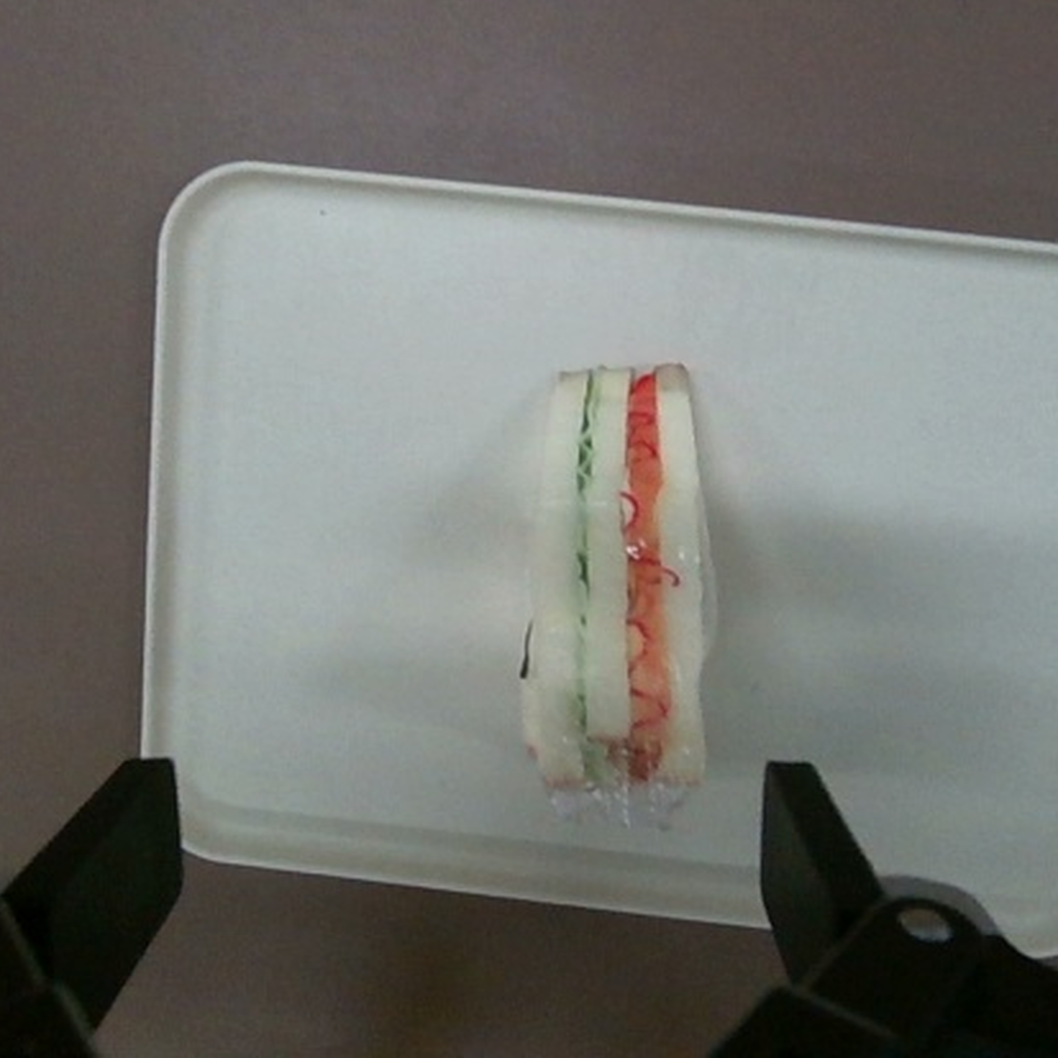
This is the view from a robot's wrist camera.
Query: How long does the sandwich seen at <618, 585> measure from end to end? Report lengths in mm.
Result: 144 millimetres
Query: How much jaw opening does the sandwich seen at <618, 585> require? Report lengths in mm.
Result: 55 millimetres
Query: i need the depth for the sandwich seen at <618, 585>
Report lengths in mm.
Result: 301 millimetres
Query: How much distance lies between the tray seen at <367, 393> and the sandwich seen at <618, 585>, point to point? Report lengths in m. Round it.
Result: 0.13 metres
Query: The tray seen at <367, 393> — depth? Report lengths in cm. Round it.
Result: 37 centimetres
